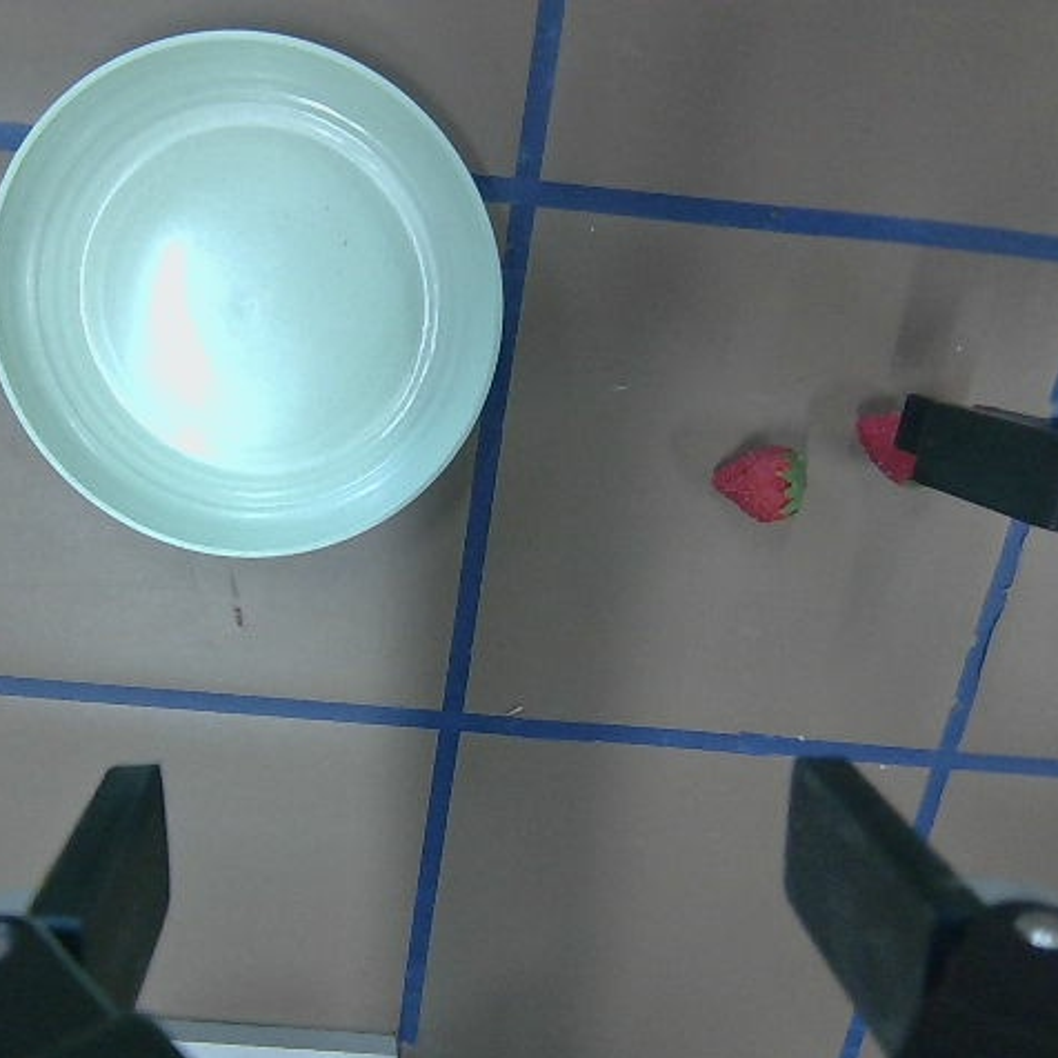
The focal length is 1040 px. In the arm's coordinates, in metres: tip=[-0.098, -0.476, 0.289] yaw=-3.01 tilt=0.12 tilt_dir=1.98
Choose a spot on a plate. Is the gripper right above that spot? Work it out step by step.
Plate: pixel (243, 292)
Where the gripper would land: (420, 410)
Error right in the image ≈ -0.069 m
Error up in the image ≈ 0.048 m
Image right, in the arm's axes = (cos(yaw), sin(yaw)) = (cos(-3.01), sin(-3.01)) = (-0.991, -0.131)
Image up, in the arm's axes = (-sin(yaw), cos(yaw)) = (0.131, -0.991)
Move = error right * image right + error up * image up = -0.069 * (-0.991, -0.131) + 0.048 * (0.131, -0.991) = (0.075, -0.039) m
Target = tip + move = (-0.098, -0.476) + (0.075, -0.039) = (-0.023, -0.515) m
Distance to move = sqrt(0.075^2 + (-0.039)^2) = 0.085 m
Lined up (within 0.02 m)? 0.085 >= 0.02, so no
